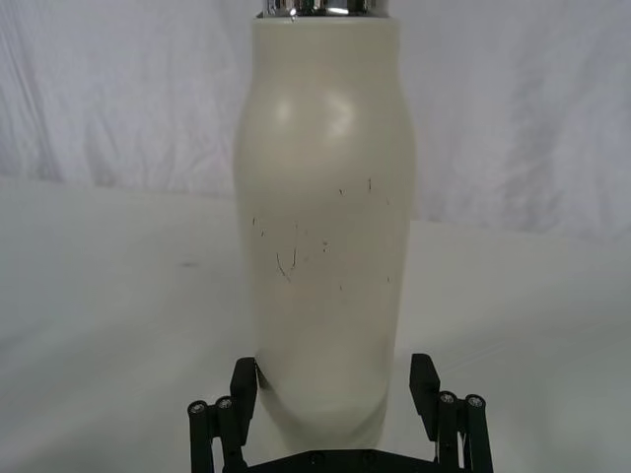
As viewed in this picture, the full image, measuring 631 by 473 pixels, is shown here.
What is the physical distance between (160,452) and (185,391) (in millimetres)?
41

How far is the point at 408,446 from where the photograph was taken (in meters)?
0.209

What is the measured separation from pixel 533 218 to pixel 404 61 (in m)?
0.257

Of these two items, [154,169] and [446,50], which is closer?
[446,50]

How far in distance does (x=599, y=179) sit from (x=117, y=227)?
0.581 metres

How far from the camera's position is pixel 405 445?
0.686 ft

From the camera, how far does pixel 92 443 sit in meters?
0.211

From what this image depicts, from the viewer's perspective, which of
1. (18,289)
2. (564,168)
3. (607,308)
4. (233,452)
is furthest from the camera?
(564,168)

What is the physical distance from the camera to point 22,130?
64.4 cm

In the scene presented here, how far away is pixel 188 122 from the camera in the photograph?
558 millimetres

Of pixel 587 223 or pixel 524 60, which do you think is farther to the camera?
pixel 587 223

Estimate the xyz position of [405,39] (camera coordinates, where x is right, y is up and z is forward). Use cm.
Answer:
(10.0, 23.3, 44.1)

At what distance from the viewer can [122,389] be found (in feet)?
0.800

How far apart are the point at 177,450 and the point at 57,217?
16.40 inches

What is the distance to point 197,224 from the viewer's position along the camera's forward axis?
470mm

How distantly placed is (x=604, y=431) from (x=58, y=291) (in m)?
0.419

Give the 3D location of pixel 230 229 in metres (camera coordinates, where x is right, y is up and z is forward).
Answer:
(-0.103, 0.016, 0.455)

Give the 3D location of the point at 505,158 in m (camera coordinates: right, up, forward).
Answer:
(0.230, 0.104, 0.474)

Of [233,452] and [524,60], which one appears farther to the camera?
[524,60]

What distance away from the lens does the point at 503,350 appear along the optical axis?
0.274 m

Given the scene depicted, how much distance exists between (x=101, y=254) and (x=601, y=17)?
571mm

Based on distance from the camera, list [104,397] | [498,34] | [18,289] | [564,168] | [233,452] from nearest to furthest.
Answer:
[233,452]
[104,397]
[18,289]
[498,34]
[564,168]

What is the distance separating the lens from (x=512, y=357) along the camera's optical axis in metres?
0.268
